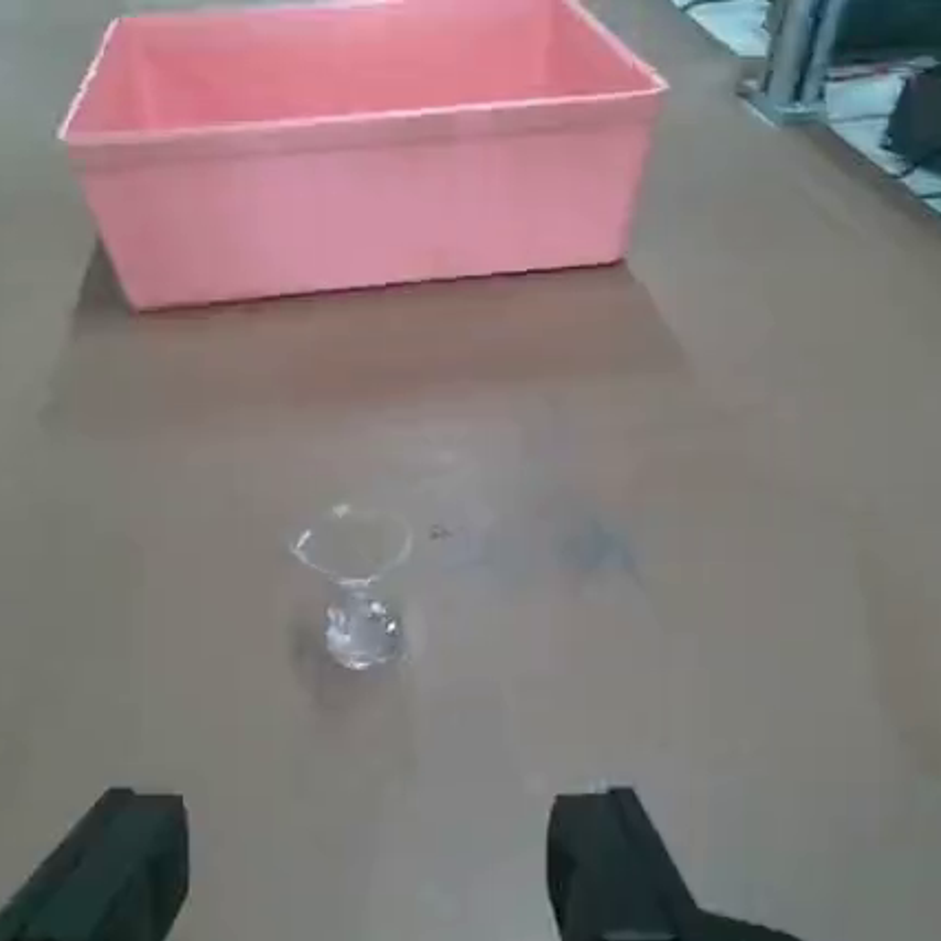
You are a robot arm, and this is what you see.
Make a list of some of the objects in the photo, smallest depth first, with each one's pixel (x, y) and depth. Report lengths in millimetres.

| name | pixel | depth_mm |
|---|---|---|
| small clear glass cup | [353, 549] | 355 |
| pink plastic bin | [223, 155] | 437 |

